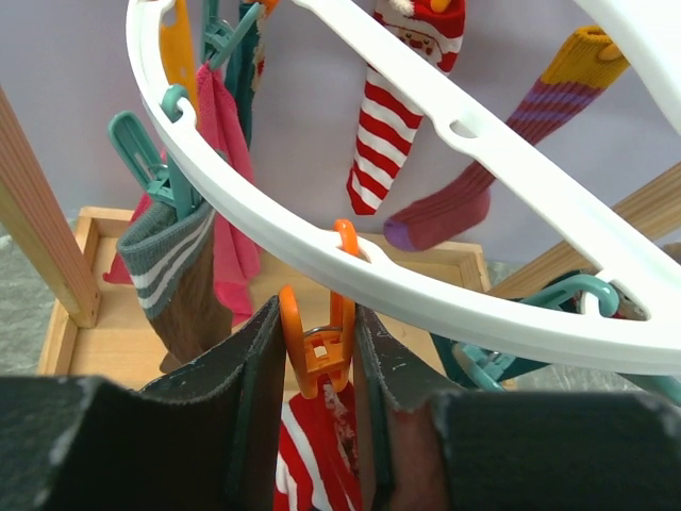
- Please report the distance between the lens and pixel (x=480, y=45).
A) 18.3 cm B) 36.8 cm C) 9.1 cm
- B) 36.8 cm
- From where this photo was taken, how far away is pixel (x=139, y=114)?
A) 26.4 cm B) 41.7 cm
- B) 41.7 cm
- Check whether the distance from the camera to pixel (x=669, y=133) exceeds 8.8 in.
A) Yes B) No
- A) Yes
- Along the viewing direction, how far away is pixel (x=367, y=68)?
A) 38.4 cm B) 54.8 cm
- A) 38.4 cm
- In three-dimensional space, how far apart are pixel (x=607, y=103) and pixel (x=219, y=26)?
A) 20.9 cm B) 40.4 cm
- B) 40.4 cm
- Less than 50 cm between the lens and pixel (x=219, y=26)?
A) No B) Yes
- B) Yes
